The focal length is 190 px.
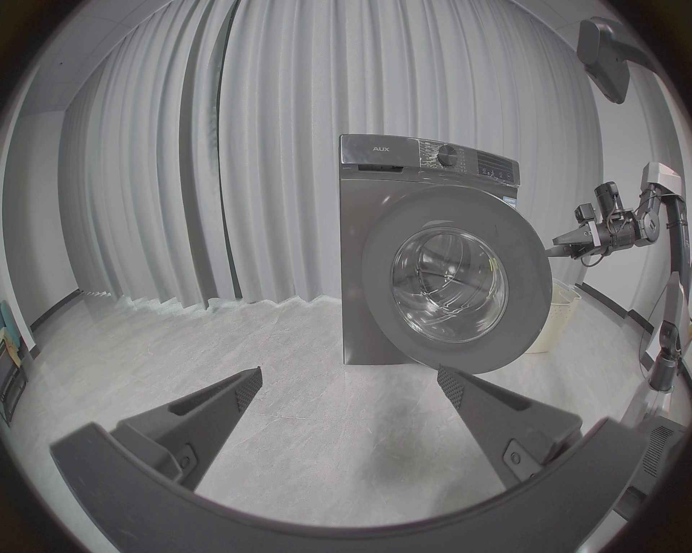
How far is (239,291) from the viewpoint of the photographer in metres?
1.255

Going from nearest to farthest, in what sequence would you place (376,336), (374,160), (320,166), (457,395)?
(457,395), (374,160), (376,336), (320,166)

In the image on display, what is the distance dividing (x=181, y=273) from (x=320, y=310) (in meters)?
0.978

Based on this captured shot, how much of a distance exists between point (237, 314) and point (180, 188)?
0.853 metres

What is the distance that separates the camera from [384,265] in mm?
537

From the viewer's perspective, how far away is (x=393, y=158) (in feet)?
1.446

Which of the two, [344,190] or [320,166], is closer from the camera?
[344,190]

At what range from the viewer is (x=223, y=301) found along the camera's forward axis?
4.135 feet

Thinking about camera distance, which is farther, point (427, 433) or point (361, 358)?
point (361, 358)

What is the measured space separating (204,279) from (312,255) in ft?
2.457

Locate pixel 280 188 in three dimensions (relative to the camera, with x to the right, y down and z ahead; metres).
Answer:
(-0.375, -0.520, 1.023)

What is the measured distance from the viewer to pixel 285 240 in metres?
1.161

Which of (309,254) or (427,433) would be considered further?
(309,254)

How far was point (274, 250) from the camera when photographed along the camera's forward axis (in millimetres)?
1128

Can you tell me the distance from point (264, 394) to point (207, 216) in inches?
41.46

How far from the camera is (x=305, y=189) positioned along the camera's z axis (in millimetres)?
1008

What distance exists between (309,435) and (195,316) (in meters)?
1.115

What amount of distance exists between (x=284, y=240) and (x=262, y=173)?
16.86 inches

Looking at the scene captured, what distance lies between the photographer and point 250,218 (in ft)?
3.461

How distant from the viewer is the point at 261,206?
0.993 metres

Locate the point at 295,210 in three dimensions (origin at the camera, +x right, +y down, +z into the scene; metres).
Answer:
(-0.286, -0.381, 1.040)

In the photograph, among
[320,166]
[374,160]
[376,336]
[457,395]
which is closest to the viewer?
[457,395]

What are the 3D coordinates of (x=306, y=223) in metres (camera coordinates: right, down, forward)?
(-0.226, -0.315, 1.086)
